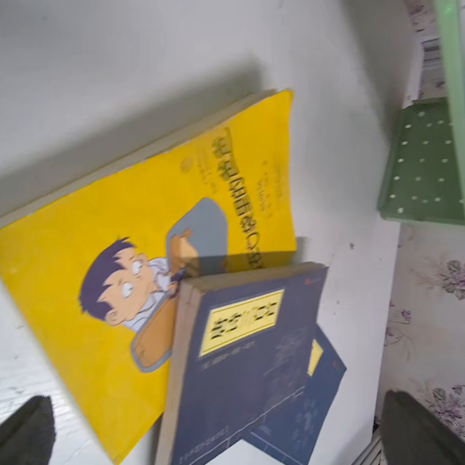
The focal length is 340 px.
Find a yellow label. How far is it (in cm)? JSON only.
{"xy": [239, 319], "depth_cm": 23.6}
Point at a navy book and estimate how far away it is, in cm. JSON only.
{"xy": [285, 436], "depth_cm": 34.8}
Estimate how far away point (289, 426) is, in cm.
35.3
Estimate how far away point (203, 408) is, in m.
0.227
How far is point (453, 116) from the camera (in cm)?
28.2
